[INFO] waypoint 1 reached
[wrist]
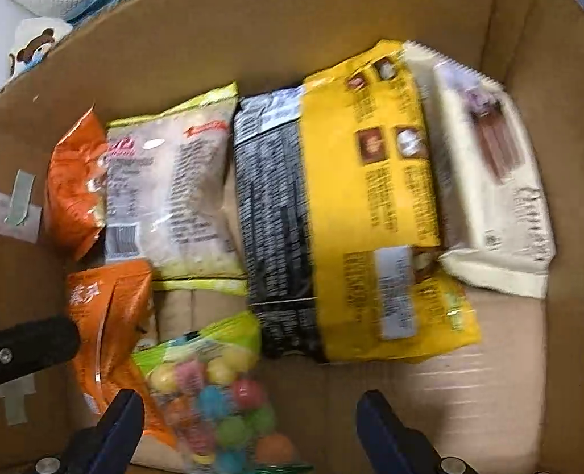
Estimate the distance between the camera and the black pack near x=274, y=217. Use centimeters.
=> 16.4 cm.
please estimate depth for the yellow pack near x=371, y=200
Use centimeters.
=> 14.4 cm.
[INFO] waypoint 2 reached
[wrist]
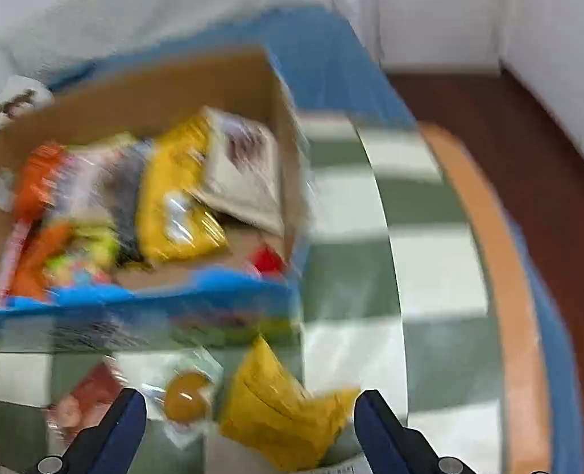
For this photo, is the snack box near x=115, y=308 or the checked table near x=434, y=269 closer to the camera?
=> The snack box.
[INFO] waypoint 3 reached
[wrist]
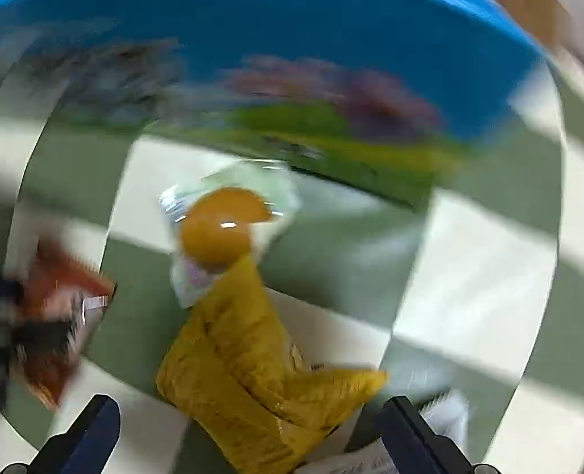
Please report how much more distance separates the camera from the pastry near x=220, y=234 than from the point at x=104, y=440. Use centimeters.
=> 7.3 cm.
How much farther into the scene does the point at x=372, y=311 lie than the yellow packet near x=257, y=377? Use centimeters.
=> 2.6 cm.
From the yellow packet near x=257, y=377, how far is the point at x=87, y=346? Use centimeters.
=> 9.7 cm.
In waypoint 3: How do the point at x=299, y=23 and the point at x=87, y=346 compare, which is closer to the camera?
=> The point at x=299, y=23.
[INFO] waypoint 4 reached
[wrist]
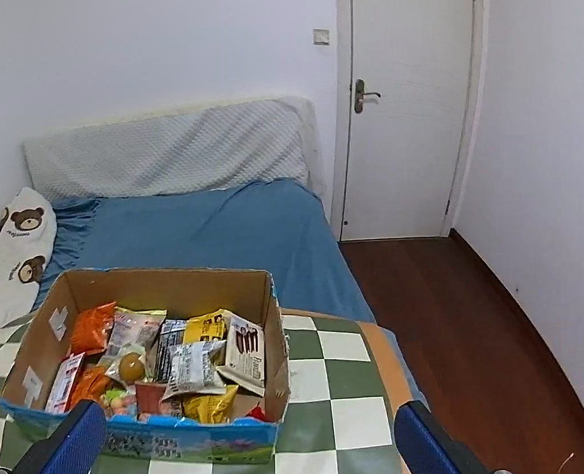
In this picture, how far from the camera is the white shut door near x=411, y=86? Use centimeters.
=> 175.0 cm.
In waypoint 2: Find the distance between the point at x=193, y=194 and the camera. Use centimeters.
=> 28.0 cm.
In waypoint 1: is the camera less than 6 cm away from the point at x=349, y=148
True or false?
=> False.
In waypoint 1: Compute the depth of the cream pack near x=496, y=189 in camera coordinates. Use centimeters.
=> 13.1 cm.
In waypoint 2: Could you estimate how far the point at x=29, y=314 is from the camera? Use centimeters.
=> 17.3 cm.
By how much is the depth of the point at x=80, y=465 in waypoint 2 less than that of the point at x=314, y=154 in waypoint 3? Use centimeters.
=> 11.2 cm.
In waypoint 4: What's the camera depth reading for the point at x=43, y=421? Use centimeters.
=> 28.5 cm.
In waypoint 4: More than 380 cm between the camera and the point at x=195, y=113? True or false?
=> False.
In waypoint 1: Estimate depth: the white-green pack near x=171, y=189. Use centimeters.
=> 17.7 cm.
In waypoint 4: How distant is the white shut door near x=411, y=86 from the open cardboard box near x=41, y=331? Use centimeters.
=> 195.0 cm.
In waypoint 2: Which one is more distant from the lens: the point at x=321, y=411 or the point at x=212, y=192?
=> The point at x=212, y=192.
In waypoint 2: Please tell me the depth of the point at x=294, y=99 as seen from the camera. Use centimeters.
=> 90.5 cm.
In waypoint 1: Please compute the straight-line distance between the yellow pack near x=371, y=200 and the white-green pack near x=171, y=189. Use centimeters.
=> 10.1 cm.
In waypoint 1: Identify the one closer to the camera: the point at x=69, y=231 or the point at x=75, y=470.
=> The point at x=75, y=470.
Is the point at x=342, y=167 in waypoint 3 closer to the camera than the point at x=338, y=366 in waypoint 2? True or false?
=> True.
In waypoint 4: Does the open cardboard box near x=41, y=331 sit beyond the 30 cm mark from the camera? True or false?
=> True.
